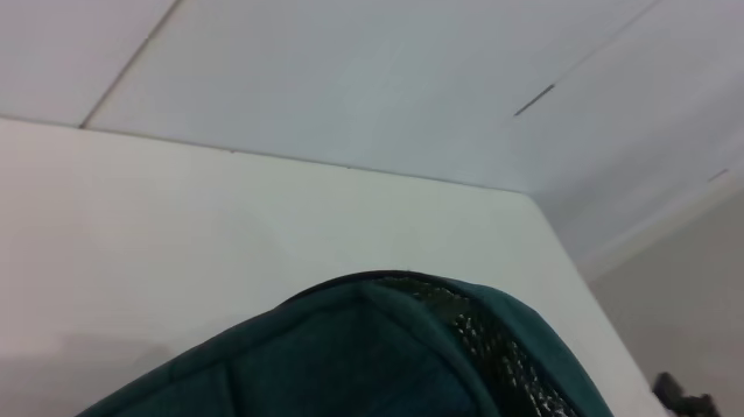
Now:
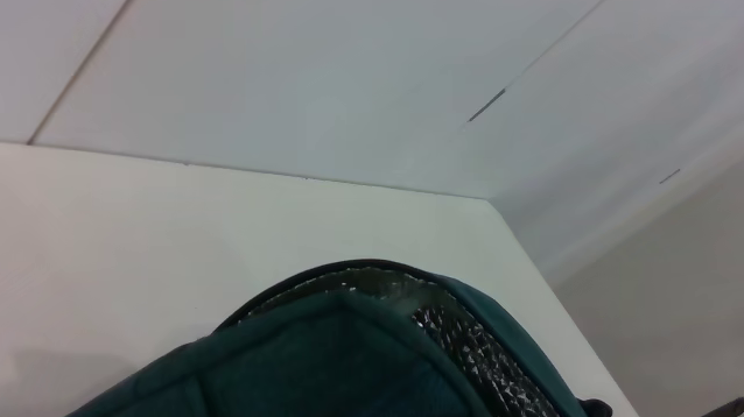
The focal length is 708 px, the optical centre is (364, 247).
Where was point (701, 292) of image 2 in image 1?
[741, 295]
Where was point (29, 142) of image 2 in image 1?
[81, 126]
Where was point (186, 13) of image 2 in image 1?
[238, 6]
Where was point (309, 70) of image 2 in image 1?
[356, 63]
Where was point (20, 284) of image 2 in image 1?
[68, 267]
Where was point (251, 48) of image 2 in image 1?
[300, 41]
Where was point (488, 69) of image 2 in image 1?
[536, 65]
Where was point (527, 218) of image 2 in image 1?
[567, 212]
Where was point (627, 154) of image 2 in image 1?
[675, 152]
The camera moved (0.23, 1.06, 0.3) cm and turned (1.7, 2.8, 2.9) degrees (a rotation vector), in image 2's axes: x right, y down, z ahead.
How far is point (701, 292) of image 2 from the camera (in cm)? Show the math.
Same point in image 1: (741, 295)
Lens distortion: small
With the camera's turn undone = (741, 295) rotated by (-1.7, -2.8, -2.9) degrees = (701, 297)
Parallax in y = 297 − 292 = 5 px, too small to triangulate
Estimated depth ≈ 157.0 cm
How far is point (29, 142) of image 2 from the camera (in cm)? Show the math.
Same point in image 1: (81, 126)
Lens distortion: small
With the camera's turn undone = (81, 126) rotated by (-1.7, -2.8, -2.9) degrees = (36, 161)
Parallax in y = 161 − 142 = 19 px
Pixels from centre = 161 − 247 = -86 px
Depth = (focal length × move down − pixels from centre × move ahead) ÷ parallax = (708 × 1.06 − (-86) × 0.3) ÷ 19 = (750.48 − (-25.8)) ÷ 19 = 776.28 ÷ 19 = 40.9 cm
